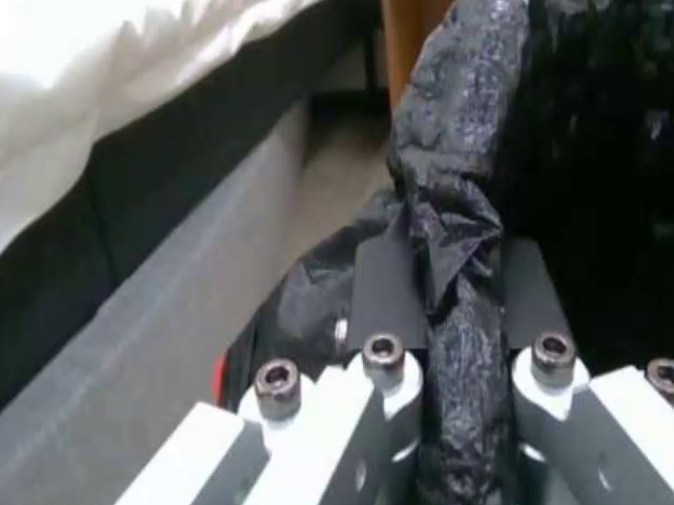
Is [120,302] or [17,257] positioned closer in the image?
[17,257]

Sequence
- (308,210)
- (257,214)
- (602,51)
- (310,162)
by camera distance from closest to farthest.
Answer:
(602,51) → (257,214) → (308,210) → (310,162)

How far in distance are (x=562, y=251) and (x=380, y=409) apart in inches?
4.87

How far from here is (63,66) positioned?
1.145 ft

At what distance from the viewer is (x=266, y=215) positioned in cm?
78.6

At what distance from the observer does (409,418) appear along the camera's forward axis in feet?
0.306

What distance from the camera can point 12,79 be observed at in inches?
12.51

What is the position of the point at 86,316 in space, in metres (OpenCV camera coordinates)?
(-0.208, 0.040, 0.469)

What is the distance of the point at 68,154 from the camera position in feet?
1.269

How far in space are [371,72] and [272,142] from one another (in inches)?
25.24

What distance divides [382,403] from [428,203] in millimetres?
35

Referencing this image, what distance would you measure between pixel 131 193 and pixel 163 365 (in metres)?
0.124

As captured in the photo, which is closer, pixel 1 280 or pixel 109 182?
pixel 1 280

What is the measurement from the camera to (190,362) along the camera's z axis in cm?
56.1

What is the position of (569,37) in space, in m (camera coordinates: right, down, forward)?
(0.064, -0.045, 0.138)

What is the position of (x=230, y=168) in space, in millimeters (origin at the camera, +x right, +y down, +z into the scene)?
(-132, -80, 679)

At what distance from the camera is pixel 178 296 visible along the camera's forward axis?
54.0 centimetres

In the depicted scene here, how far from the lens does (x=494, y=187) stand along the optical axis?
0.383ft

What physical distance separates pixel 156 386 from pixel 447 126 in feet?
1.471

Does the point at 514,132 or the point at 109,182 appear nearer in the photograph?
the point at 514,132

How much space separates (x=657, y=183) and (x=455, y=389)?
0.134 meters

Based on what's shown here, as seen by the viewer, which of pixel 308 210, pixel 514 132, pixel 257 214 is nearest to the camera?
pixel 514 132

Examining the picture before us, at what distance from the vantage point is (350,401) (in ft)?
0.280
